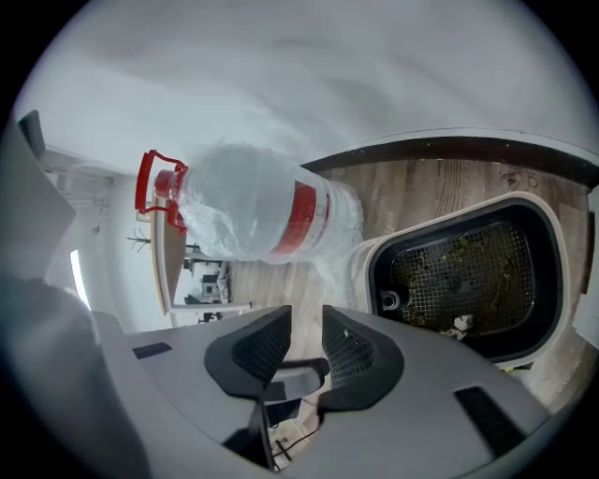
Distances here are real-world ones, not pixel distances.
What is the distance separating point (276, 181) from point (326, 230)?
0.158 metres

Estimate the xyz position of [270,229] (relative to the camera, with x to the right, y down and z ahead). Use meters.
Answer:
(-0.067, -0.012, 0.262)

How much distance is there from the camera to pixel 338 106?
0.215 meters

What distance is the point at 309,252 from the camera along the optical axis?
1.186 ft

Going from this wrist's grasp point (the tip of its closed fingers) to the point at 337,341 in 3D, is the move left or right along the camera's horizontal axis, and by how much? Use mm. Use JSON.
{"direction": "right", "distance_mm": 29}

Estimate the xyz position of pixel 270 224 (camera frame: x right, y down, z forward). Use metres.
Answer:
(-0.066, -0.023, 0.257)

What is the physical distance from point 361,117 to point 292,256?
1.164 feet

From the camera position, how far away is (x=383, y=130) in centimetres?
24.1

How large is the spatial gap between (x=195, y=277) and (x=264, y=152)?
9.094ft

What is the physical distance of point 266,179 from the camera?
0.240 metres

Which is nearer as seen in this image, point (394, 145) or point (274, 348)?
point (274, 348)

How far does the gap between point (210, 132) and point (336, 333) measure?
0.640m

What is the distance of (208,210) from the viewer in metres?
0.207

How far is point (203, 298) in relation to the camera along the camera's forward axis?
211.1cm

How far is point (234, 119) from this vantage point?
0.999 feet

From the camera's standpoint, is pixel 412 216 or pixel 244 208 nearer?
pixel 244 208

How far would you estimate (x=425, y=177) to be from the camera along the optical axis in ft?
0.866

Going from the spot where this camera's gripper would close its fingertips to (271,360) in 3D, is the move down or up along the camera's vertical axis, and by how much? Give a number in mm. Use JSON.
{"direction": "down", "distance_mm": 31}

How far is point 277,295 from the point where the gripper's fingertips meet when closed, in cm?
74.3

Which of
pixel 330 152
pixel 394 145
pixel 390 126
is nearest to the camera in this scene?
pixel 390 126

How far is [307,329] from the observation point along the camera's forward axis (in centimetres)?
56.0

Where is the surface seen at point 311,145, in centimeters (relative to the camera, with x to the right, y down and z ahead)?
(1.8, -28.2, 39.4)

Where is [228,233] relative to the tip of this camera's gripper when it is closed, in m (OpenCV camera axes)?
(-0.127, -0.058, 0.124)

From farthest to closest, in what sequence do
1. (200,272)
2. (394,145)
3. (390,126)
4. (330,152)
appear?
1. (200,272)
2. (330,152)
3. (394,145)
4. (390,126)

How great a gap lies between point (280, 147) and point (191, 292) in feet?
9.363

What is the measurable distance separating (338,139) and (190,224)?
39.9 centimetres

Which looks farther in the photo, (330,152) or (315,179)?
(330,152)
